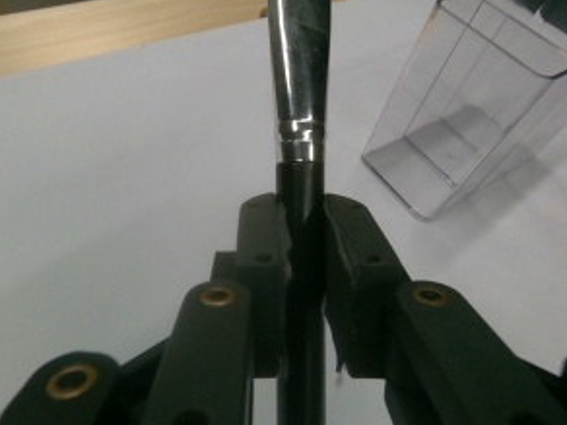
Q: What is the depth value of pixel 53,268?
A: 17.8 centimeters
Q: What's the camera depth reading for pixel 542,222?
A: 26.1 centimeters
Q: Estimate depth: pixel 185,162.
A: 22.9 centimeters
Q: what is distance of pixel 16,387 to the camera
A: 15.0 centimeters
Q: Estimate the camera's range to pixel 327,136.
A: 26.5 centimeters
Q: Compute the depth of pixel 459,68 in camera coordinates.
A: 19.1 centimeters
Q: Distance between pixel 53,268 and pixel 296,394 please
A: 14.1 centimeters
